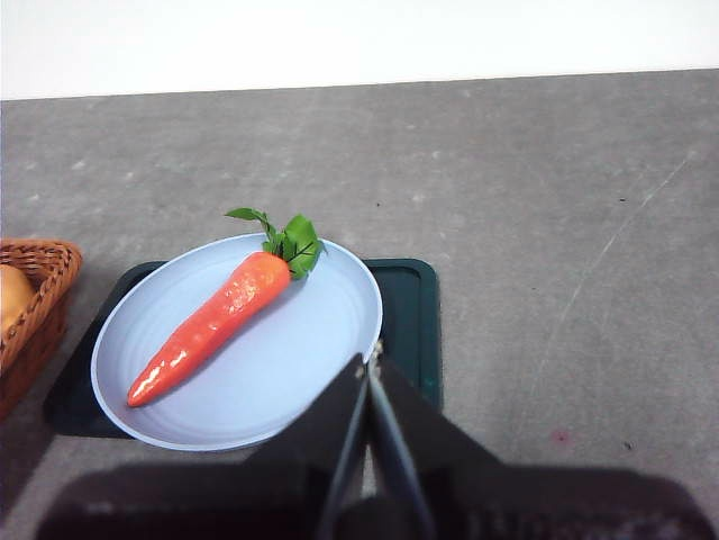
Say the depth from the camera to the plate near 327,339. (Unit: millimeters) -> 363
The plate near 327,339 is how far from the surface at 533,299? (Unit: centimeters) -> 15.9
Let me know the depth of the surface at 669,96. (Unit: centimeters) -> 60.6
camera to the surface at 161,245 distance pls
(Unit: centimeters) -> 48.1
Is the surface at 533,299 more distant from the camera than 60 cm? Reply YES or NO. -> NO.
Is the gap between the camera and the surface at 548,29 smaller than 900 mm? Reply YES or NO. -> YES.
